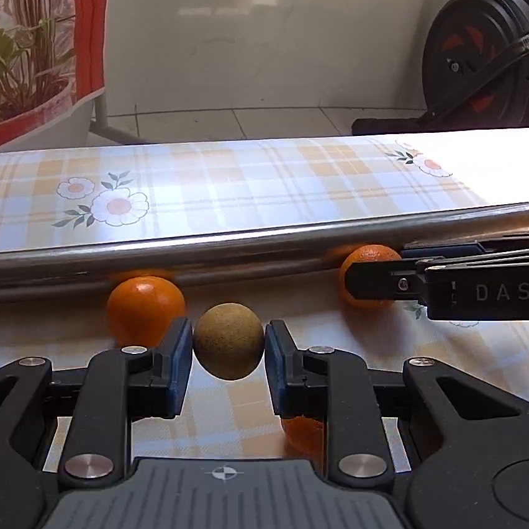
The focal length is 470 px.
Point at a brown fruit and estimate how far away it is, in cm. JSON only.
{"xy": [227, 339], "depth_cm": 13.7}
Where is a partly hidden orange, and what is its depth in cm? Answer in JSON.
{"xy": [301, 432], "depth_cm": 16.9}
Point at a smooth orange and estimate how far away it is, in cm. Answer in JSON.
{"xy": [144, 308], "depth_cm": 20.7}
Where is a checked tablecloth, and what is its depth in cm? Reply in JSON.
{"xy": [234, 185], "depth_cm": 33.3}
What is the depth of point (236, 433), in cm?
19.2
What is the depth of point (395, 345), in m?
0.234
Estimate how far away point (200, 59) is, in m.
1.284
